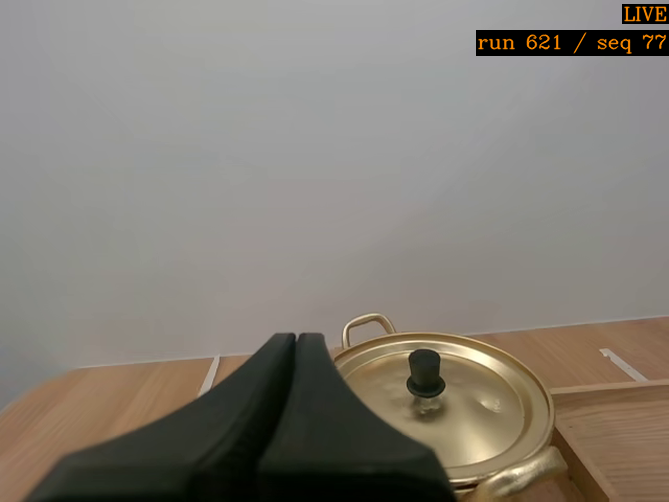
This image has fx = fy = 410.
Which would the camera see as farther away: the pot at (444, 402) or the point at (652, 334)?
The point at (652, 334), it's more distant.
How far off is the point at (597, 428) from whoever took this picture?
About 0.332 m from the camera.
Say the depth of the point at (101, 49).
0.399 m, roughly.
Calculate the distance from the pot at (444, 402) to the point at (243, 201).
0.296 m
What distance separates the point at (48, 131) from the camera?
Roughly 0.420 m from the viewpoint.
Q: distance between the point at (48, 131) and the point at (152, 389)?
Close to 0.297 m.
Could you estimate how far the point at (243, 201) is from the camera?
Depth: 0.451 m.
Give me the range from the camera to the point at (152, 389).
Somewhere near 0.448 m.
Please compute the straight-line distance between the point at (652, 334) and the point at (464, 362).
Close to 0.300 m.
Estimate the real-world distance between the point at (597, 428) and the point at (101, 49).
roughly 0.570 m
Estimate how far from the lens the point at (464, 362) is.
It's 0.335 m away.
